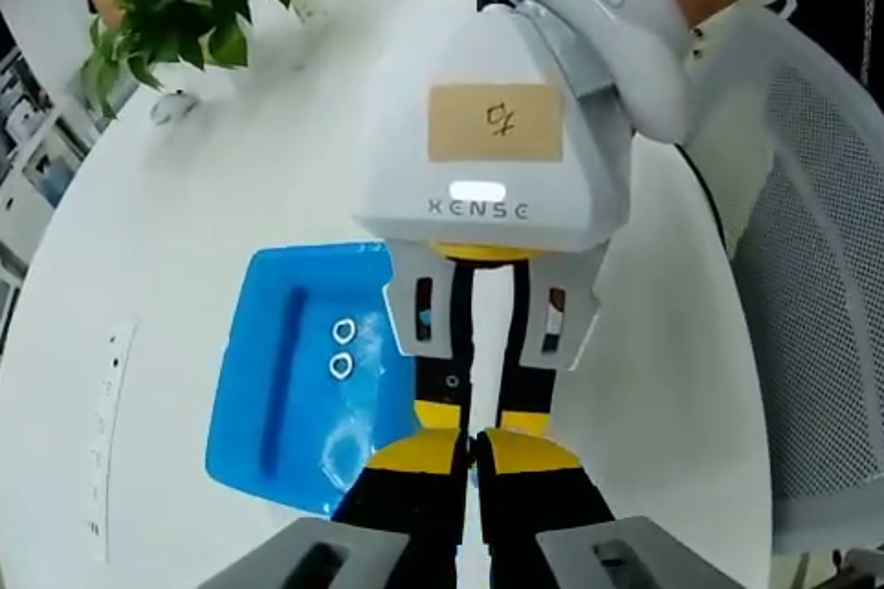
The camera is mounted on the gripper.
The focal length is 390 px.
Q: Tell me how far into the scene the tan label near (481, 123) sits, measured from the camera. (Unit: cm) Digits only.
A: 7.1
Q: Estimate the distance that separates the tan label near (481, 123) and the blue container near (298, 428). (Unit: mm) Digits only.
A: 248
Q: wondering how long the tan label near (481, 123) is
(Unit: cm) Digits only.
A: 2.6
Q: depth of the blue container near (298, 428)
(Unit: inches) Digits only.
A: 9.1
